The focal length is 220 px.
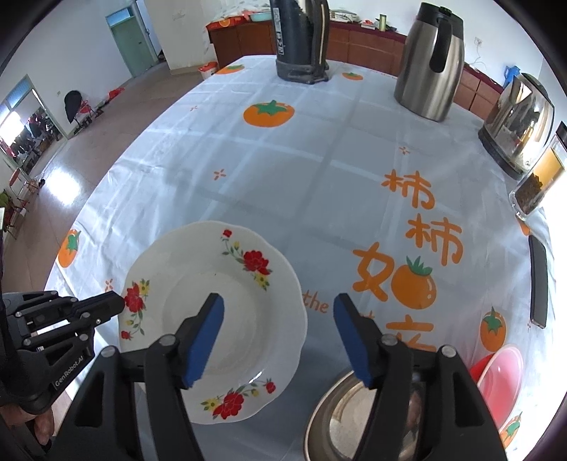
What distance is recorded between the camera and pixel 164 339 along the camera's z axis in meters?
0.074

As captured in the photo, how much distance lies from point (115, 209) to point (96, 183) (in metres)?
2.248

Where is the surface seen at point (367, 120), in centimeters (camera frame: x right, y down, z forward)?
(15.6, -21.2, 30.9)

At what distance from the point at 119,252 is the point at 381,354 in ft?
1.040

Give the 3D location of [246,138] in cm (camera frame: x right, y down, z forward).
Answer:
(-4.8, -16.2, 30.7)

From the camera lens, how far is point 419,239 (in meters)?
0.211

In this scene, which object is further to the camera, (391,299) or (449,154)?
(449,154)

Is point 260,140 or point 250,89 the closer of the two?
point 260,140

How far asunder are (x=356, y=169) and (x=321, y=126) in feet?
0.346

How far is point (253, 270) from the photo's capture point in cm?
18.6

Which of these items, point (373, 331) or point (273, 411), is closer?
point (373, 331)

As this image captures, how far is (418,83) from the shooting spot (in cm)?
26.6

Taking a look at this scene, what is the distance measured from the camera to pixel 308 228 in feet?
0.759

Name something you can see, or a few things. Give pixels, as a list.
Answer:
- red bowl (500, 379)

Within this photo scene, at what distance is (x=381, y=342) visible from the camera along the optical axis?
2.88 inches

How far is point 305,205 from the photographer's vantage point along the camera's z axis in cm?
24.4

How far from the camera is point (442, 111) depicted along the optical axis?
28.7 centimetres

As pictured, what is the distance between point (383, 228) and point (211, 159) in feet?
0.833
